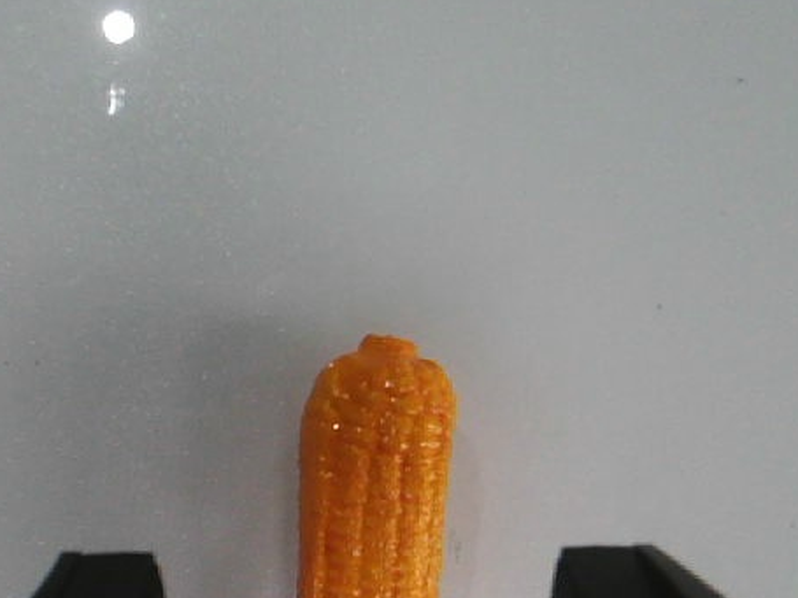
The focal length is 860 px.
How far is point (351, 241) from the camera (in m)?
0.297
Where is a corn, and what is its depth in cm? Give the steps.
Position in the image: (381, 411)
Edges: (300, 570), (438, 582)
Span in the image = sqrt((438 - 300)**2 + (582 - 570)**2) = 139 px
Actual span ~ 4.0 cm
Distance from the camera = focal length * actual span / span in the image = 860 * 4.0 / 139 = 24.7 cm
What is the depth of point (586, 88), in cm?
30.2
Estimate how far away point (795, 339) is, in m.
0.292
